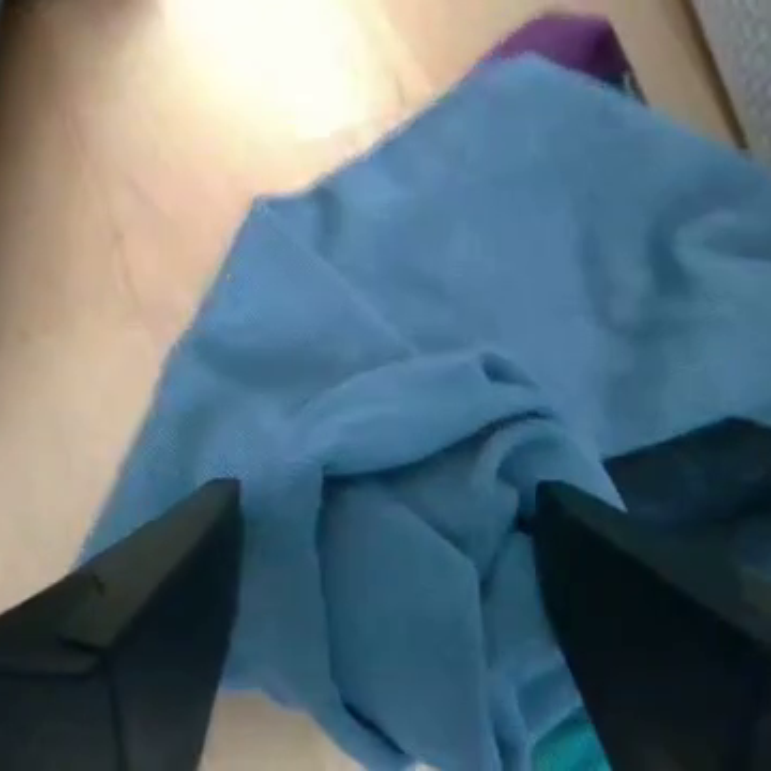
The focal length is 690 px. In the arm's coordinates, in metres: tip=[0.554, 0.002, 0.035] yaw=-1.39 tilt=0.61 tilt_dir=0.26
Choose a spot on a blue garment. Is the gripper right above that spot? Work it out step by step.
Blue garment: pixel (504, 367)
Where the gripper would land: (394, 501)
Gap right in the image ~ 0.019 m
Gap up in the image ~ 0.023 m
Image right, in the arm's axes = (cos(yaw), sin(yaw)) = (cos(-1.39), sin(-1.39)) = (0.180, -0.984)
Image up, in the arm's axes = (-sin(yaw), cos(yaw)) = (0.984, 0.180)
Move = gap right * image right + gap up * image up = 0.019 * (0.180, -0.984) + 0.023 * (0.984, 0.180) = (0.026, -0.015) m
New position = tip + move = (0.554, 0.002) + (0.026, -0.015) = (0.580, -0.013) m
Length of the move = sqrt(0.026**2 + (-0.015)**2) = 0.030 m
Lined up (within 0.02 m)? 0.030 >= 0.02, so no
